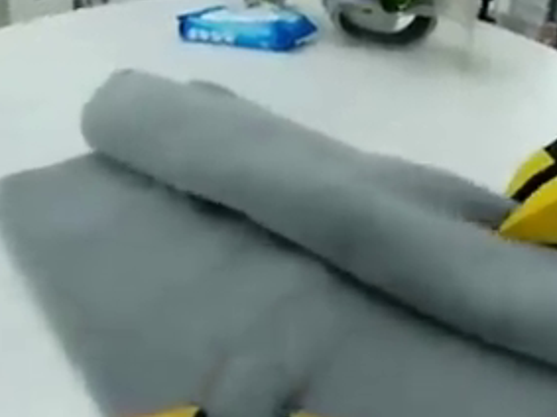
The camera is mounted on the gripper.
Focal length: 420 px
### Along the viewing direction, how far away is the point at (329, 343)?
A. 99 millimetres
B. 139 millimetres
B

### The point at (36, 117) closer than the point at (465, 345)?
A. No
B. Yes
A

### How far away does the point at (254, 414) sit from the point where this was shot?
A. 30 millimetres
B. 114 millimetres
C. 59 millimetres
B

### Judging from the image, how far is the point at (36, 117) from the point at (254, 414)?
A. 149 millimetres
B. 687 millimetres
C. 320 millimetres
C

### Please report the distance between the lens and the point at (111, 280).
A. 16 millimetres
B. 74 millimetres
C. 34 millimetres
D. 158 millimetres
D

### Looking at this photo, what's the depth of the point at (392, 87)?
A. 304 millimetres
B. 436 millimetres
B

